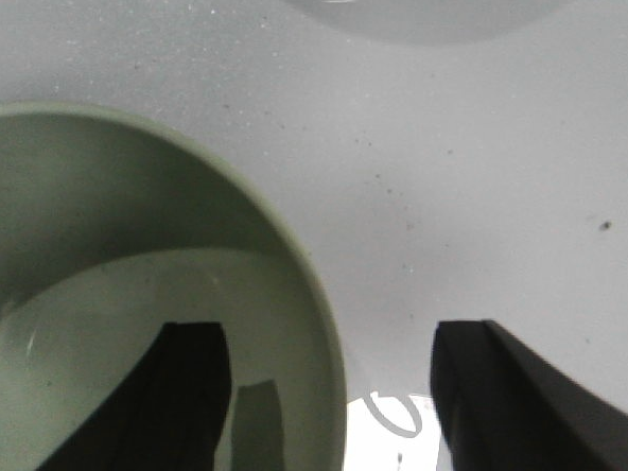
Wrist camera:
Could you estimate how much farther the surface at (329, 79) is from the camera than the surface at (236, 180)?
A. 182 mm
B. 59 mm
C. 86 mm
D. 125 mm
B
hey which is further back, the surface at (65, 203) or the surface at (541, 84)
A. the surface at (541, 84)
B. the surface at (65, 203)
A
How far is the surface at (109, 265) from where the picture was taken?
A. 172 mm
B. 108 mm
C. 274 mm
A
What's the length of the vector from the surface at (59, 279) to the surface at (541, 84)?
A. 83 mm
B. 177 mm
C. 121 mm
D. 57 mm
B
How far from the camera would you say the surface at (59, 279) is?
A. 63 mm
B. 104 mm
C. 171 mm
C
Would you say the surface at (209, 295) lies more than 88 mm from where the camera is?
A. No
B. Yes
B
